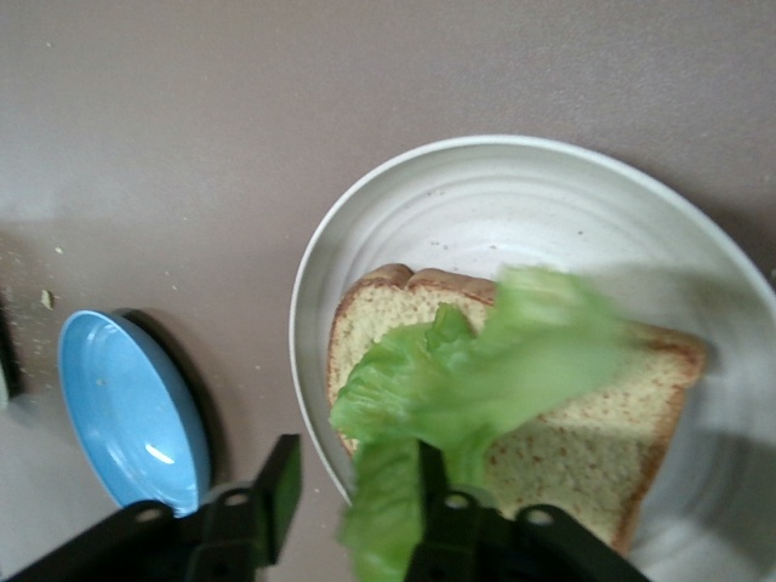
Side offset from my fingertips to the ruffled green lettuce leaf near [485, 377], in cm? Use signs: + is left. -4.0
Do you know how far the fingertips are from the bread near [582, 418], in cm? 7.8
